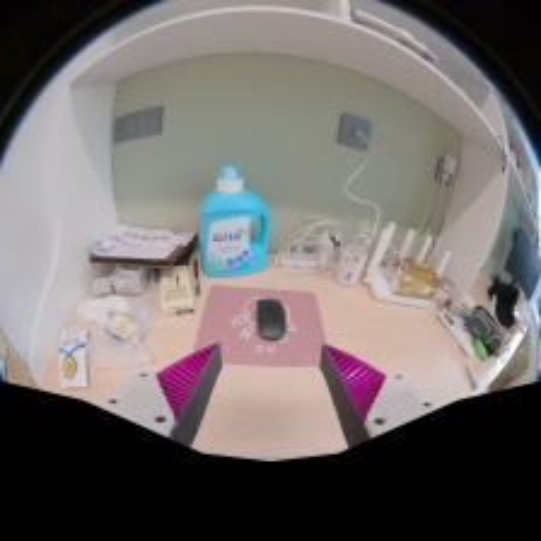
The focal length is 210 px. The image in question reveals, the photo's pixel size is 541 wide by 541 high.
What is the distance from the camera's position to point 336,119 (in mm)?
422

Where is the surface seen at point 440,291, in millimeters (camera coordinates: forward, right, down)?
(533, 571, 71)

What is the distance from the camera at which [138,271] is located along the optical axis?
0.426 metres

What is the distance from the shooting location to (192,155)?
47.0 centimetres

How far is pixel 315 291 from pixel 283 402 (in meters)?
0.308

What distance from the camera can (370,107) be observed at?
38.9cm

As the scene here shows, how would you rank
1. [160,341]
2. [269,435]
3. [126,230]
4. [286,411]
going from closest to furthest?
[269,435] → [286,411] → [160,341] → [126,230]

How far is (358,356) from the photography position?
388 mm

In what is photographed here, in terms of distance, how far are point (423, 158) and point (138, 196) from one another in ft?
2.950

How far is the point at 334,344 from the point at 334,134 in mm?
511

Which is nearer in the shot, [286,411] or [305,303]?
[286,411]

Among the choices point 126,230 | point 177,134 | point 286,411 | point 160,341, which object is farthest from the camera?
point 126,230

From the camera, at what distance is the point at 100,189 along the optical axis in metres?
0.420

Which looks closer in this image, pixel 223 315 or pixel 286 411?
pixel 286 411

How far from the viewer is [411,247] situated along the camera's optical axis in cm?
64.1

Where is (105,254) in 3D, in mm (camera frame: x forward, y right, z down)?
(413, -423, -38)

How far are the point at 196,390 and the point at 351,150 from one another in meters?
0.599

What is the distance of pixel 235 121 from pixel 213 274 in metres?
0.396

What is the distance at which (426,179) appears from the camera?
0.506m

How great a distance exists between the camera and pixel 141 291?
0.433m

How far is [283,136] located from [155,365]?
0.584 m

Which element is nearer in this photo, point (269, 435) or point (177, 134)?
point (269, 435)

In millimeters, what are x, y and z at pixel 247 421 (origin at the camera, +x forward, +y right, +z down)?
(268, -37, 239)
